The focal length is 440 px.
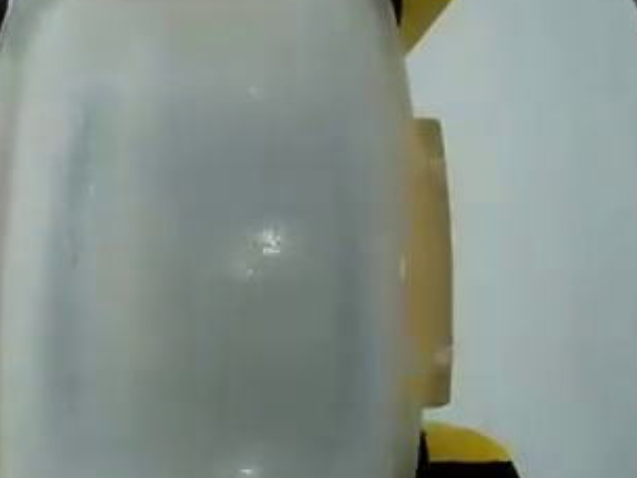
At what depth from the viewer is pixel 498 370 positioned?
0.556 feet

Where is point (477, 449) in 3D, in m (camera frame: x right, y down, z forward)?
(0.042, 0.050, 0.096)

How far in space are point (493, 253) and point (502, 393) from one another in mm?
58

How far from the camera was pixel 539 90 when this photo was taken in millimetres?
193

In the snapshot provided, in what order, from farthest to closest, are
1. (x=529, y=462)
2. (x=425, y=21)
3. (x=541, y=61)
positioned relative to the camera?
1. (x=541, y=61)
2. (x=529, y=462)
3. (x=425, y=21)

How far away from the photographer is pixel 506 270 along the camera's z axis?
176 mm

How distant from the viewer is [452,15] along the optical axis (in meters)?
0.192

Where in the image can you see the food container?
(193, 276)

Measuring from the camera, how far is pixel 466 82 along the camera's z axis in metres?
0.186

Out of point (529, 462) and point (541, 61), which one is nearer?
point (529, 462)

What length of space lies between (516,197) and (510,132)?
0.029m

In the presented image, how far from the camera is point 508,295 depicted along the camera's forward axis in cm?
17.5

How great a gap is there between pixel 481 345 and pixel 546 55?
0.485 ft

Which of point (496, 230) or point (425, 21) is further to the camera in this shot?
point (496, 230)

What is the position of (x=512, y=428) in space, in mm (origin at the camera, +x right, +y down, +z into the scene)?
(90, 80, 168)

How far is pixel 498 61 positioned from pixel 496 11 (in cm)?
3.3

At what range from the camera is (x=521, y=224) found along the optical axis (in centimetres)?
18.0

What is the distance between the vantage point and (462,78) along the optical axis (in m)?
0.186
